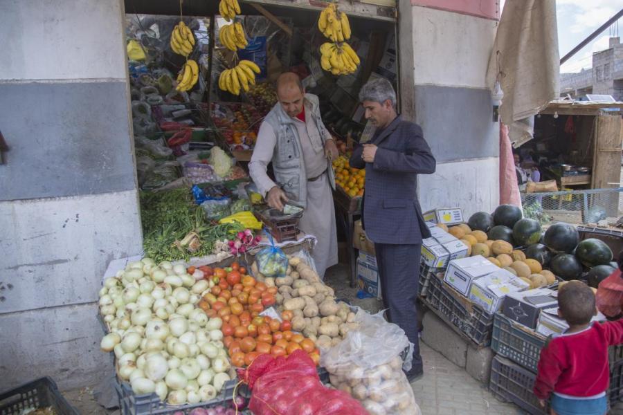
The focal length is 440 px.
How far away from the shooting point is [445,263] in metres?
3.91

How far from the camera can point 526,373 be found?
3061 mm

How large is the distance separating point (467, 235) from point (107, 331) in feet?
10.6

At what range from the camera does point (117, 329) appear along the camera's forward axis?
8.41 feet

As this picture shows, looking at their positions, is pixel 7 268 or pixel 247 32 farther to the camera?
pixel 247 32

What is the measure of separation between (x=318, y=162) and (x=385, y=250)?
4.07 ft

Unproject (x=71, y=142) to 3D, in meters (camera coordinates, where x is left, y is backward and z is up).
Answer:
(1.76, -3.22, 0.48)

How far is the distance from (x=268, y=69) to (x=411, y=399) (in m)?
5.80

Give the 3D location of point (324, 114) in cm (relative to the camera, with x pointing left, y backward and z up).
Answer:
(-20, -691, 147)

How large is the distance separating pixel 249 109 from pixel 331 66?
8.00 feet

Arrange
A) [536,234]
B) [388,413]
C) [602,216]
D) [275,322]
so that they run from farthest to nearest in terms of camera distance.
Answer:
[602,216] > [536,234] > [275,322] > [388,413]

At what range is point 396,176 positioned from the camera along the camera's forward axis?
3176mm

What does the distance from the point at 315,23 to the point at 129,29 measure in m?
4.82

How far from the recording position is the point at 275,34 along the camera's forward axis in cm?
691

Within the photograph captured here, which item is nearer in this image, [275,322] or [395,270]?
[275,322]

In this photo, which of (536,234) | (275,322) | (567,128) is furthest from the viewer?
(567,128)

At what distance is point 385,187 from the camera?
3.19 m

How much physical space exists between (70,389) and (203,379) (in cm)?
196

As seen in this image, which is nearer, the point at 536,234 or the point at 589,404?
the point at 589,404

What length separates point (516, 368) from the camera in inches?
123

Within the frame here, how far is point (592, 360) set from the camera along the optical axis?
2408 millimetres

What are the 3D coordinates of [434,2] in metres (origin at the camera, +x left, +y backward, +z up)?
(-1.34, -4.78, 2.23)

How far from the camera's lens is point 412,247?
3248 millimetres
